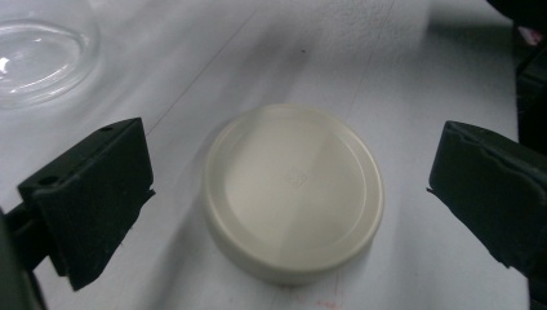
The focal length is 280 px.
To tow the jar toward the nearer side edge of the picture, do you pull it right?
no
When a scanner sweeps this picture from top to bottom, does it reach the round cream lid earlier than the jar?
no
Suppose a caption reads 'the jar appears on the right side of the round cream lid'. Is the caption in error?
yes
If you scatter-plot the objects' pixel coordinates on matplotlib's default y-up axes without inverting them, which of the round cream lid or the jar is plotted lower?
the jar
